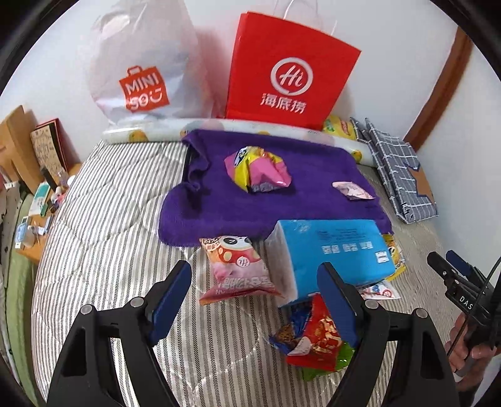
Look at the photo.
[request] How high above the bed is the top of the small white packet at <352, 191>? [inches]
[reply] approx. 1.4 inches
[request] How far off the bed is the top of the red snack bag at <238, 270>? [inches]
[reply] approx. 2.1 inches
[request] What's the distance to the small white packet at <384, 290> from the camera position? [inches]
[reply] approx. 7.5 inches
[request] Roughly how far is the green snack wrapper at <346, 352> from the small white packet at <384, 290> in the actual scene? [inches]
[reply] approx. 4.0 inches
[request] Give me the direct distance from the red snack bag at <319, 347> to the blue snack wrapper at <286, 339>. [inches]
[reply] approx. 2.1 inches
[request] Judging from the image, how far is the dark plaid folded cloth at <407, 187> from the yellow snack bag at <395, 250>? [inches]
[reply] approx. 11.8 inches
